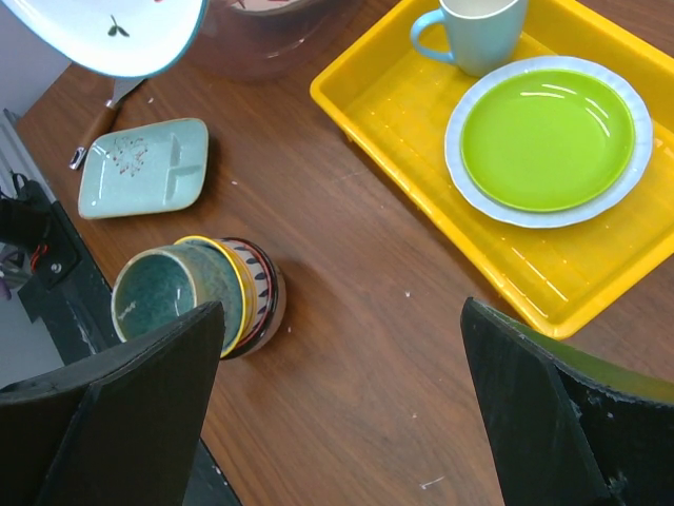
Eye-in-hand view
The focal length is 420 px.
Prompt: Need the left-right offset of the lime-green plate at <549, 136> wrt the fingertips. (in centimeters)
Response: 20 to the right

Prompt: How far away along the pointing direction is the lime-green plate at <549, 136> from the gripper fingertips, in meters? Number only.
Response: 0.27

